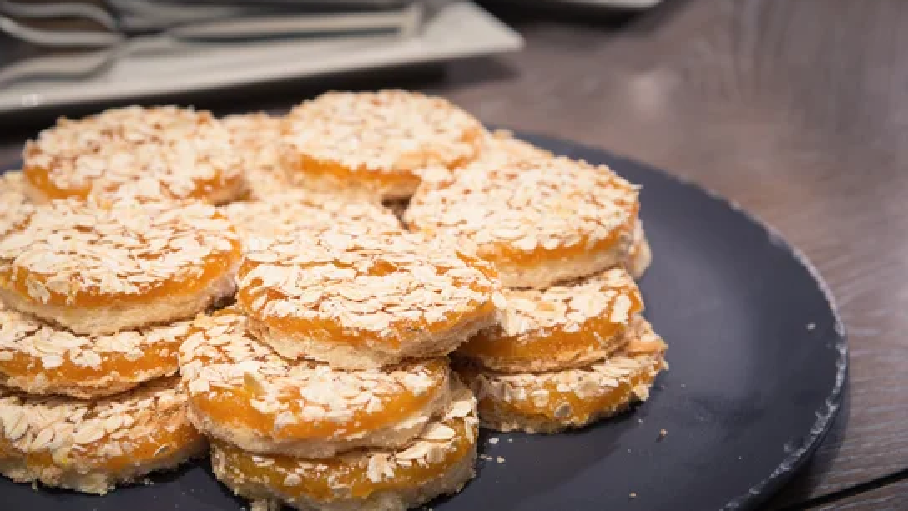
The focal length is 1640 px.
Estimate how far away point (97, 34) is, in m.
0.641
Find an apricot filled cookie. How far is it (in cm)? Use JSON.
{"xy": [304, 394], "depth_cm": 37.6}
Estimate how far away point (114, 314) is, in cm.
40.1
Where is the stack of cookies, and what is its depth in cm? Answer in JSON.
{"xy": [85, 294], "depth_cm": 39.6}
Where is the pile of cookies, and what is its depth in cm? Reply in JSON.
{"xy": [551, 288], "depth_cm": 43.2}
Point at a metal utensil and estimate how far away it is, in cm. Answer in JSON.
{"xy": [105, 39], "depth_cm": 64.0}
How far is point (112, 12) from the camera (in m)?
0.670
